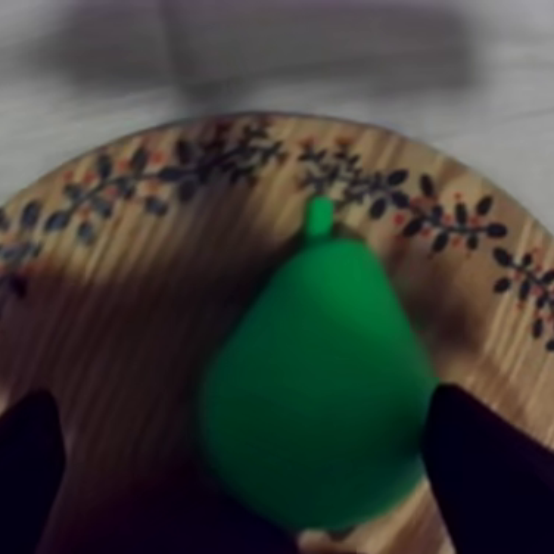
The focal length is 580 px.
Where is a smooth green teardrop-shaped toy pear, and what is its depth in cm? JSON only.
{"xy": [320, 379], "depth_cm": 14.0}
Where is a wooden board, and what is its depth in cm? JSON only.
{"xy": [87, 296], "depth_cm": 17.0}
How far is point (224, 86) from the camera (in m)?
0.174
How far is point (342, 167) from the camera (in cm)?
17.6
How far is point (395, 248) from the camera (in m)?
0.182
